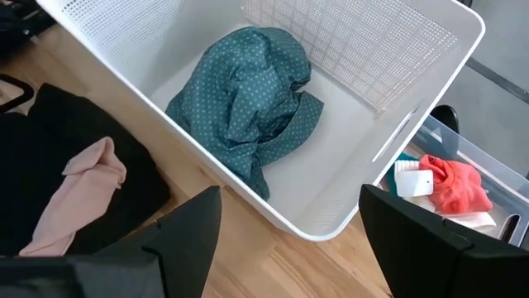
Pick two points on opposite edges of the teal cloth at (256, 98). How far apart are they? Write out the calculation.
True span ~ 19.3 cm
Edges: (203, 53), (304, 140)
Span in the image = sqrt((304 - 203)**2 + (140 - 53)**2) = 133 px
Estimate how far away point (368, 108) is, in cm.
47.5
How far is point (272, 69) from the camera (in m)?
0.36
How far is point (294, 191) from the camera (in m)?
0.42
